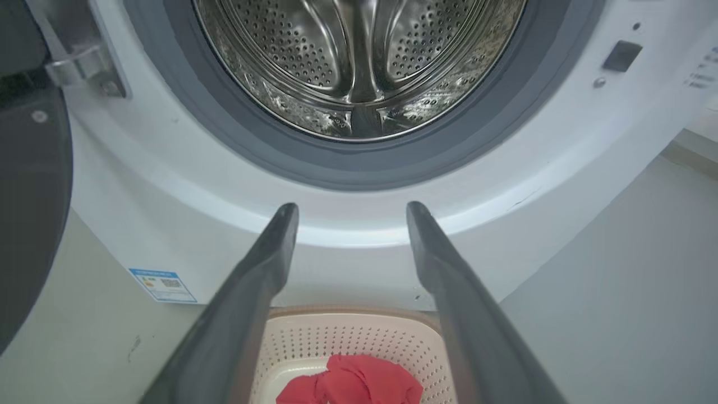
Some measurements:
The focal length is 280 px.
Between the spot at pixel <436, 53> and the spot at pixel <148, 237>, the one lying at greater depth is the spot at pixel <436, 53>.
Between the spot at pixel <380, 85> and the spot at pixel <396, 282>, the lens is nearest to the spot at pixel <396, 282>.
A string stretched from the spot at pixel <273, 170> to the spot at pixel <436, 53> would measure 0.464 metres.
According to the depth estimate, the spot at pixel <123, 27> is 0.197 metres from the camera.
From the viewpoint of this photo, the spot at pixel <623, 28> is 0.199 metres away.
